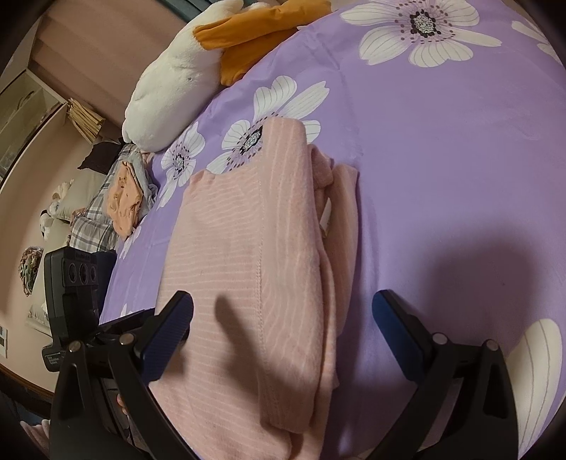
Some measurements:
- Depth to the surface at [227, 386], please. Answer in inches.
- About 3.7 in.
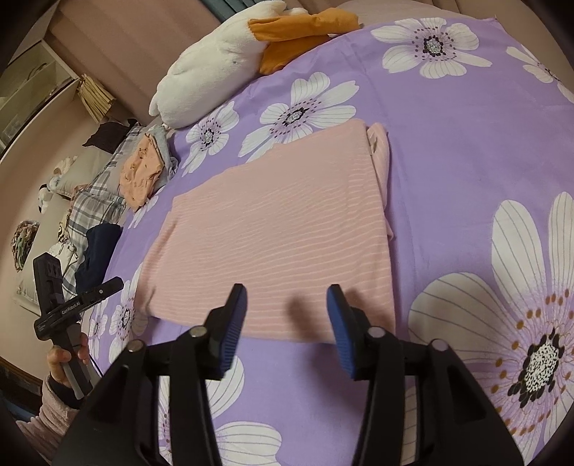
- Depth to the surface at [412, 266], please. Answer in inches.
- About 5.4 in.
